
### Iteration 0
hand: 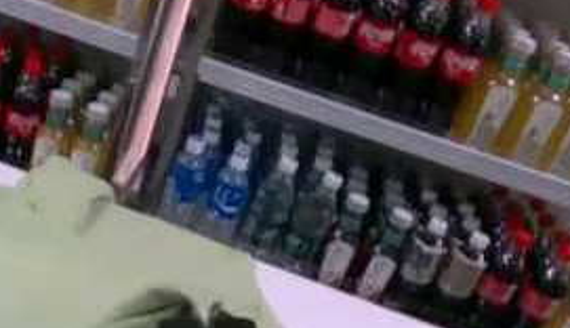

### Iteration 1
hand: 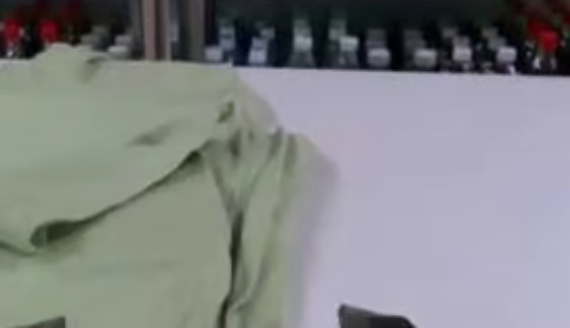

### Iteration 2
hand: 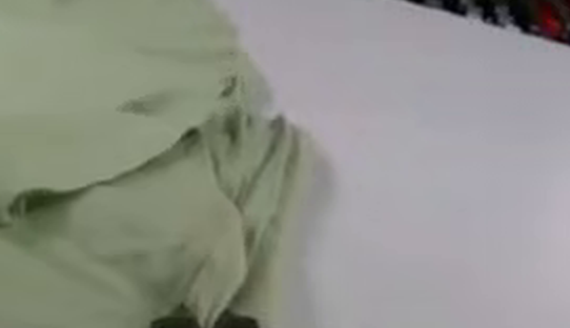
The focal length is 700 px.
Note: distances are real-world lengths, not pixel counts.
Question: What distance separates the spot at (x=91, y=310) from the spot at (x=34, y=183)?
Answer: 0.06 metres

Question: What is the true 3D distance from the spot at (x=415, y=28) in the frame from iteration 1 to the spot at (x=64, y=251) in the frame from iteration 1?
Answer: 1.22 metres

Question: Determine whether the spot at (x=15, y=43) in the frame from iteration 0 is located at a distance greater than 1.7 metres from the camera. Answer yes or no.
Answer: No

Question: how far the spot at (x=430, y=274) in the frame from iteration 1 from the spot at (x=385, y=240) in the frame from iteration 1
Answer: 0.03 metres

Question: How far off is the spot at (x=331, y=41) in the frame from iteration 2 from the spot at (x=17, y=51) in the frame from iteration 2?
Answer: 0.24 metres

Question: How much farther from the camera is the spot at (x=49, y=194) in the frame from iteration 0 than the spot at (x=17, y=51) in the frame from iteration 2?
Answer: 0.06 metres

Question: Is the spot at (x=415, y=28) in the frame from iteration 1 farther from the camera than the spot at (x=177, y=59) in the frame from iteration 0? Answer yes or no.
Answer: Yes

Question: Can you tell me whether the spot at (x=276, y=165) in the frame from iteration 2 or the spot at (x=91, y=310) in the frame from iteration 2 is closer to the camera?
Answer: The spot at (x=91, y=310) in the frame from iteration 2

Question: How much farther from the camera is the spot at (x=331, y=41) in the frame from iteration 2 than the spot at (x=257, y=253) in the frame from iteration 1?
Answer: 0.23 metres

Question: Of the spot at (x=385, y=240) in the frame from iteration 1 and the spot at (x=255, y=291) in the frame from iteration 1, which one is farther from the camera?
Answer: The spot at (x=385, y=240) in the frame from iteration 1

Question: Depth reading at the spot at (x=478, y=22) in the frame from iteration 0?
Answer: 1.14 metres

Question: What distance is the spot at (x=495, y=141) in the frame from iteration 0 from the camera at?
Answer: 1.20 metres

